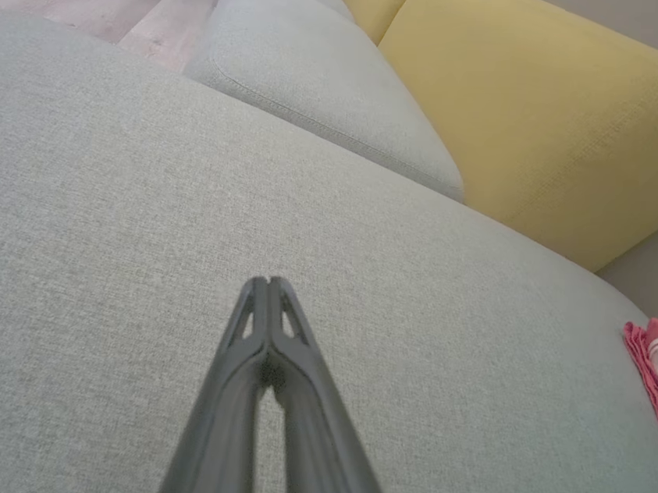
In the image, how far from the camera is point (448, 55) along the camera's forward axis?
3.578 ft

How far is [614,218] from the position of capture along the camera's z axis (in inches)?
30.06

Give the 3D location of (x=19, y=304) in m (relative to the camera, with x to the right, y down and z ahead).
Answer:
(-0.139, 0.026, 0.150)

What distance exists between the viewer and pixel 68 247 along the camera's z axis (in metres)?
0.180

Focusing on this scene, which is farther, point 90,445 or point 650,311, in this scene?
point 650,311

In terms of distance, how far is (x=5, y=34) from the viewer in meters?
0.288

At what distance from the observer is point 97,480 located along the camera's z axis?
132mm

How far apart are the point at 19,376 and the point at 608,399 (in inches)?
17.84

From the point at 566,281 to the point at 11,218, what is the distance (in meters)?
0.596

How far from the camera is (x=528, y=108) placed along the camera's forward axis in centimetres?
79.1

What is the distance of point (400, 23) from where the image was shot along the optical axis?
1433 millimetres

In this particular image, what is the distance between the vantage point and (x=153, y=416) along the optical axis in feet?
0.512

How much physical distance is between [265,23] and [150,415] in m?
0.831

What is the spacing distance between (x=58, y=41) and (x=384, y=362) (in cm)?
40.1

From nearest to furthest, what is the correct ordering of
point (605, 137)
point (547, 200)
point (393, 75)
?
point (605, 137)
point (547, 200)
point (393, 75)

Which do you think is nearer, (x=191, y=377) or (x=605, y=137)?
(x=191, y=377)

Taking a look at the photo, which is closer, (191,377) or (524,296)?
(191,377)

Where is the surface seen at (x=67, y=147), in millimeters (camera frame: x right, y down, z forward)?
(-170, -66, 226)

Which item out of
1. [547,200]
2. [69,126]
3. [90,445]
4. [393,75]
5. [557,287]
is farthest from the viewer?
[393,75]

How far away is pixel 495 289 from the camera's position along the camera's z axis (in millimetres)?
394

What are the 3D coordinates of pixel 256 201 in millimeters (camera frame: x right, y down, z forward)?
(-56, -35, 289)

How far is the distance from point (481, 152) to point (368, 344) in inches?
28.08

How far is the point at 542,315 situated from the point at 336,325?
0.864 ft
